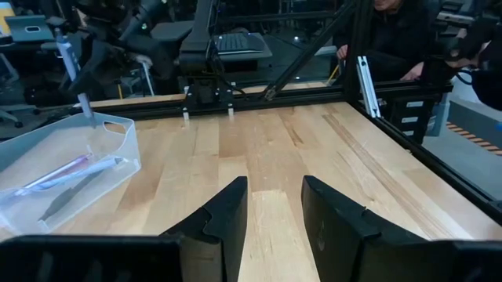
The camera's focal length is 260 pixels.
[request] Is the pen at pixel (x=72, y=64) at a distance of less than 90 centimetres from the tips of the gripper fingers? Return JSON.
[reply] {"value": true}
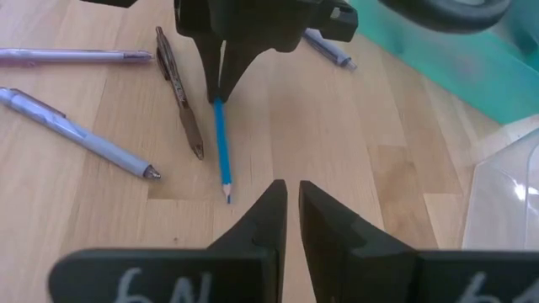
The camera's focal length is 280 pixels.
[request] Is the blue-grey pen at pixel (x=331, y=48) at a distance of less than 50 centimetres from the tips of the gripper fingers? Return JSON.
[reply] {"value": true}
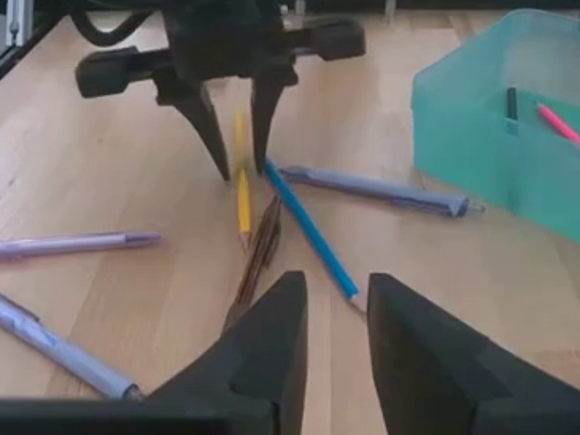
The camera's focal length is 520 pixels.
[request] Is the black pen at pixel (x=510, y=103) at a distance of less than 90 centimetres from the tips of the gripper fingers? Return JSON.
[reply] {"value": true}
